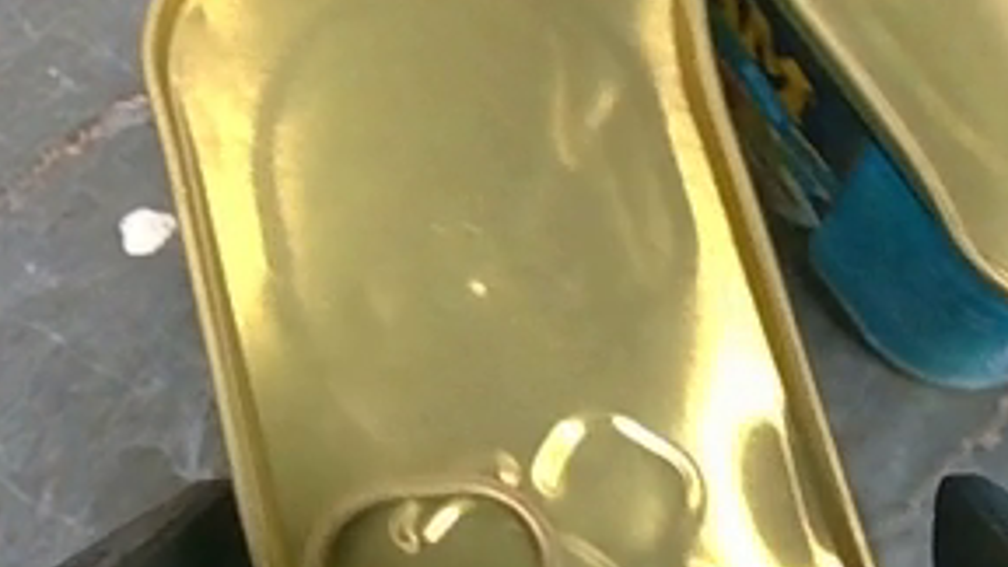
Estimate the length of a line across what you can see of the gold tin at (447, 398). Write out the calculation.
Physical size ~ 5.3 cm
Endpoints: (227, 445), (792, 325)
Apparent size = sqrt((792 - 227)**2 + (445 - 325)**2) = 578 px
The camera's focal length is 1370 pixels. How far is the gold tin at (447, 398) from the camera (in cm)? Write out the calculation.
Depth = focal length * physical size / apparent size = 1370 * 5.3 / 578 = 12.6 cm
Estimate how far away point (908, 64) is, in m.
0.135
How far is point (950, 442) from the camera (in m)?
0.175
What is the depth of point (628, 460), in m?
0.125
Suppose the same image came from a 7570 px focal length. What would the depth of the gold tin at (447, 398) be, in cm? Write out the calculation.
Depth = focal length * physical size / apparent size = 7570 * 5.3 / 578 = 69.4 cm
